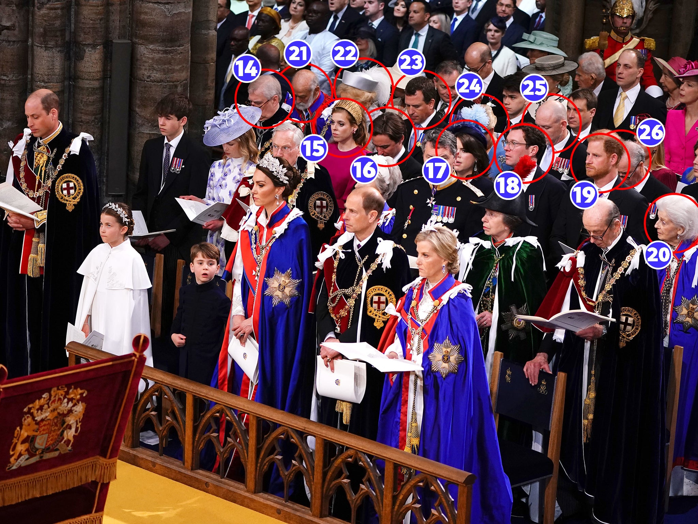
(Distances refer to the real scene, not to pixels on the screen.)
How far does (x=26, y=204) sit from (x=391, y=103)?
4422mm

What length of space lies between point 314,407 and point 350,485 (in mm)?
2103

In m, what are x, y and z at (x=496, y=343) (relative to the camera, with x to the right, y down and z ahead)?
(0.90, 0.49, 13.09)

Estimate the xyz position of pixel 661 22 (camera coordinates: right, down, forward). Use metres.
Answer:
(3.44, -2.63, 23.62)

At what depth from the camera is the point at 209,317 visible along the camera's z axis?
13.3m

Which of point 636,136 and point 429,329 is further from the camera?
point 636,136

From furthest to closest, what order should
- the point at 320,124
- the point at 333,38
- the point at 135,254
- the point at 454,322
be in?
the point at 333,38 > the point at 320,124 > the point at 135,254 > the point at 454,322

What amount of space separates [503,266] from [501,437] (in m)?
1.12

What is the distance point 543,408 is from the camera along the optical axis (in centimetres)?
1191

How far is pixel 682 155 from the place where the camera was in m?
16.7

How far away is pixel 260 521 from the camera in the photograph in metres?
10.5

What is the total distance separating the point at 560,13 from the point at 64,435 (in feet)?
50.9

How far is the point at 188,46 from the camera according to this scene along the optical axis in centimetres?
1830

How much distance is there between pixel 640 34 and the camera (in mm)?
23500

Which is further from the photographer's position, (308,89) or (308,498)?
(308,89)

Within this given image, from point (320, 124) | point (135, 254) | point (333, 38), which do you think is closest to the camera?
point (135, 254)

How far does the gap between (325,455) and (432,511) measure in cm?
89

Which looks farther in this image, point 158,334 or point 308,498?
point 158,334

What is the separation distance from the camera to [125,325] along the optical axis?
13.8 metres

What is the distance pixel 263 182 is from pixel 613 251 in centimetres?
206

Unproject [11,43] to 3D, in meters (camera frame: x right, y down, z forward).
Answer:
(-2.81, -1.82, 17.89)

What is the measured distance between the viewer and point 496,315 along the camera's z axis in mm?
12937

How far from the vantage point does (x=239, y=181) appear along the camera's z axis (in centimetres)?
1554
